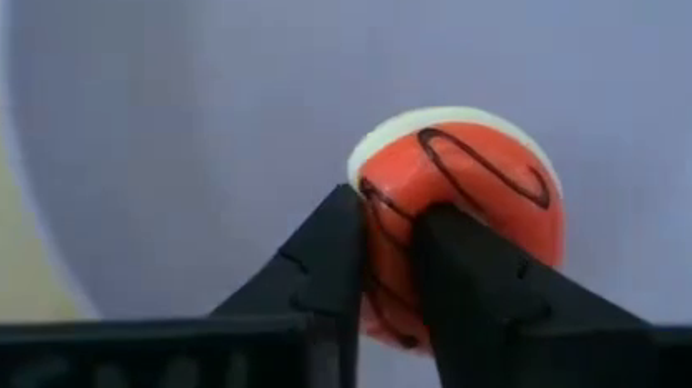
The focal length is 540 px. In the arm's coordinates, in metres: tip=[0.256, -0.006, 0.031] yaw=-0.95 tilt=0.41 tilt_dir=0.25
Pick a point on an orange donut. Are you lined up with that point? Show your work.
Orange donut: pixel (445, 155)
Going straight down, the gripper lands at: (394, 211)
Error right in the image ~ 0.006 m
Error up in the image ~ 0.012 m
Image right, in the arm's axes = (cos(yaw), sin(yaw)) = (cos(-0.95), sin(-0.95)) = (0.582, -0.813)
Image up, in the arm's axes = (-sin(yaw), cos(yaw)) = (0.813, 0.582)
Move = error right * image right + error up * image up = 0.006 * (0.582, -0.813) + 0.012 * (0.813, 0.582) = (0.013, 0.002) m
New position = tip + move = (0.256, -0.006) + (0.013, 0.002) = (0.269, -0.004) m
Length of the move = sqrt(0.013**2 + 0.002**2) = 0.013 m
Lined up (within 0.02 m)? 0.013 < 0.02, so yes
